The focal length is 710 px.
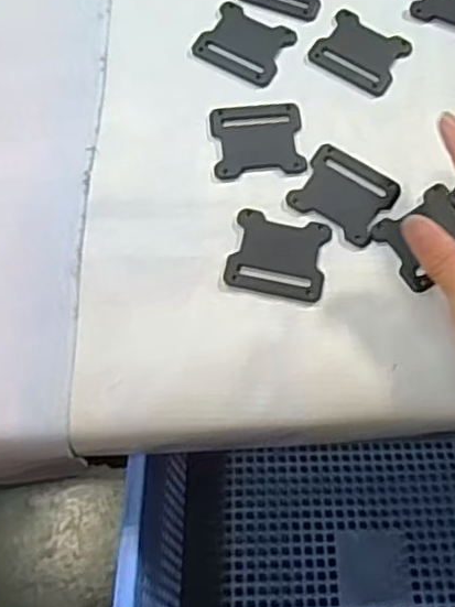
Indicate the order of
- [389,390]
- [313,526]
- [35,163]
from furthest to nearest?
[313,526] > [35,163] > [389,390]

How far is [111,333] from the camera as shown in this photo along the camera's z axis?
370mm

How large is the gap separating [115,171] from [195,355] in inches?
4.44

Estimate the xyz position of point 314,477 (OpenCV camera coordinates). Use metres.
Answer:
(0.063, 0.123, 0.528)

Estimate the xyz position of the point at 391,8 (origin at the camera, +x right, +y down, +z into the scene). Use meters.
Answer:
(0.102, -0.183, 0.419)

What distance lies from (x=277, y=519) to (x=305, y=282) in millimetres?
212

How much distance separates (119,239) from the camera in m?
0.38

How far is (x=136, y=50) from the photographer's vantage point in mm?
415

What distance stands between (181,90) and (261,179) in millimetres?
74

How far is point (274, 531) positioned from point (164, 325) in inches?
8.28

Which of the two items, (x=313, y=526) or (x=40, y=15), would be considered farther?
(x=313, y=526)

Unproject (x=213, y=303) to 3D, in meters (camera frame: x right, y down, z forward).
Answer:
(-0.007, -0.001, 0.373)

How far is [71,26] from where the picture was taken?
42.1 cm

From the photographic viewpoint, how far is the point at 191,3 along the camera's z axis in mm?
423

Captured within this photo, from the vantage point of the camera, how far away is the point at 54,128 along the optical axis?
40.0 centimetres

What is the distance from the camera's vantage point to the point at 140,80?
41.0 cm

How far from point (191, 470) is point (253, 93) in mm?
271

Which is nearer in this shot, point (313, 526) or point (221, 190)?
point (221, 190)

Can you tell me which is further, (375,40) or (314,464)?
(314,464)

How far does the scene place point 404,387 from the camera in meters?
0.36

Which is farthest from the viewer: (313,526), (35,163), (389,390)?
(313,526)

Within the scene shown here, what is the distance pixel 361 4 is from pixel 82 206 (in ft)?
0.69

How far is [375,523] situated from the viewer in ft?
1.68
